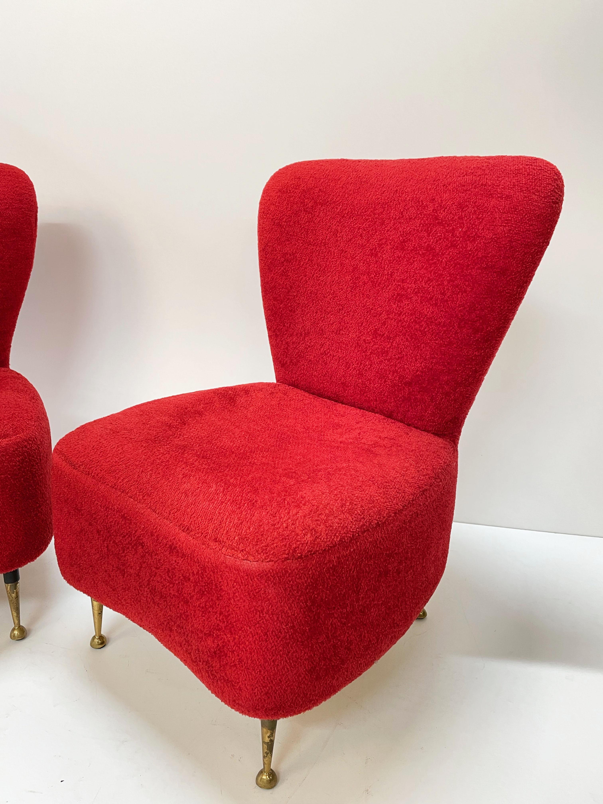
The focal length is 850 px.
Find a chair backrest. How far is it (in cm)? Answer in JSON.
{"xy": [400, 277], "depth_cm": 143.3}
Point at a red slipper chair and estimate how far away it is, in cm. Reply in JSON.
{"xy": [323, 441], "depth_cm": 133.0}
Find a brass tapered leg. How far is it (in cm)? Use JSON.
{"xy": [267, 757], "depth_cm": 122.0}
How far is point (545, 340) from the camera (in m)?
1.849
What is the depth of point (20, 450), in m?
1.406
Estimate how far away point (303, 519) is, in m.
1.104
